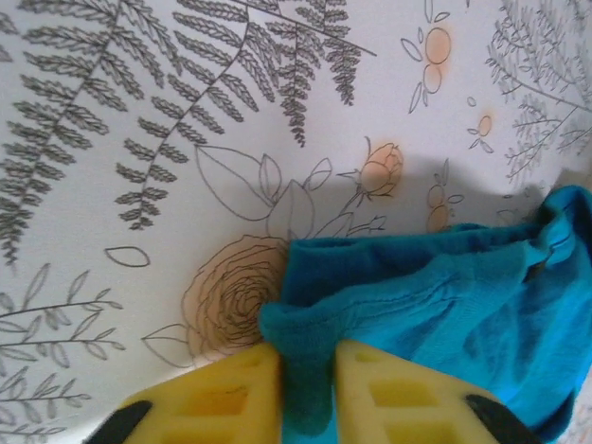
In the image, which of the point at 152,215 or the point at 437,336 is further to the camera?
the point at 437,336

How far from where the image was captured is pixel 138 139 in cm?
7.5

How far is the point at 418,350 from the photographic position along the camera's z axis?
12.2 cm

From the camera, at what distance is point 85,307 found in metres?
0.077

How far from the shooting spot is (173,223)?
0.084m

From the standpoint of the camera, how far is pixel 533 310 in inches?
6.52

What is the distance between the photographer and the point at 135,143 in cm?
7.5

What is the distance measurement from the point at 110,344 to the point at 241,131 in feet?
0.186

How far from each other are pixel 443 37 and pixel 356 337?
0.323 ft

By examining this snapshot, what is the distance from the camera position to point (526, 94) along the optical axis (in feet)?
0.511

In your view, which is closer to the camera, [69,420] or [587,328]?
[69,420]

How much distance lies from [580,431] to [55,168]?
0.517 meters

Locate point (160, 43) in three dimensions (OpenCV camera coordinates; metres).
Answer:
(-0.027, -0.036, 0.073)

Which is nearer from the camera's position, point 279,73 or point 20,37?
point 20,37

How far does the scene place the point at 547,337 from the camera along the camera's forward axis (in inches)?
6.64

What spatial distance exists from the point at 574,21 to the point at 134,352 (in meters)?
0.218

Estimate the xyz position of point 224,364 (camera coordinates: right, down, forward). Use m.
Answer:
(-0.015, 0.030, 0.077)

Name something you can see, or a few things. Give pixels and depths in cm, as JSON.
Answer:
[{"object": "t-shirt", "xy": [440, 309], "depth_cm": 11.7}]
